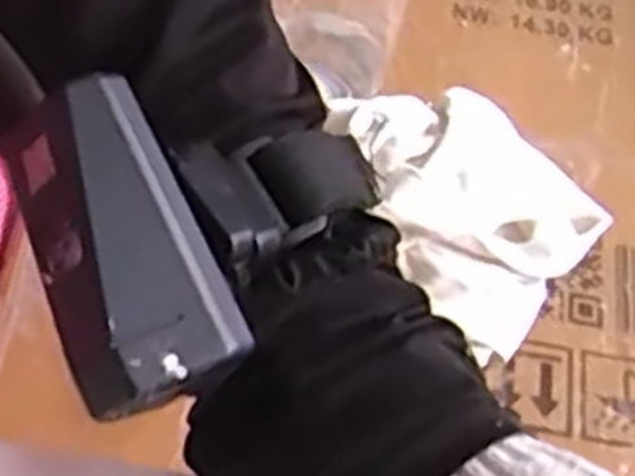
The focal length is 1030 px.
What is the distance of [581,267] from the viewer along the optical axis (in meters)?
0.430

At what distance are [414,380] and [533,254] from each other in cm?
19.4

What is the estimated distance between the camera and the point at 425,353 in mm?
243

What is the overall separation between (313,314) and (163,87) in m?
0.063

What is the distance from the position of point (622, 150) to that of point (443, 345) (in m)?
0.244

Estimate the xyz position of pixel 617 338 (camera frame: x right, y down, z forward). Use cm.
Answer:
(11.8, 4.0, 41.2)

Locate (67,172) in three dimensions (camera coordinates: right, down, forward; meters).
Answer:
(-0.052, -0.014, 0.215)

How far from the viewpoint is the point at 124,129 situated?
222 mm

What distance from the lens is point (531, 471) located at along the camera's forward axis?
219 millimetres

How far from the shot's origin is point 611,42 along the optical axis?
0.489 metres

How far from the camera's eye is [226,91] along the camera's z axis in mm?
245

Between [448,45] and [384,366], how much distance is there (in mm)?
286

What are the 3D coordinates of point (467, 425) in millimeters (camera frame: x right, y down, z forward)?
(33, 41, 228)

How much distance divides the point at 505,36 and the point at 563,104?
0.150 feet

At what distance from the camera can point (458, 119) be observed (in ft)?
1.333

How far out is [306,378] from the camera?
0.778 feet

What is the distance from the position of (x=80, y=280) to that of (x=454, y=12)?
330 mm

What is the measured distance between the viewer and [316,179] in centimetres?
25.1
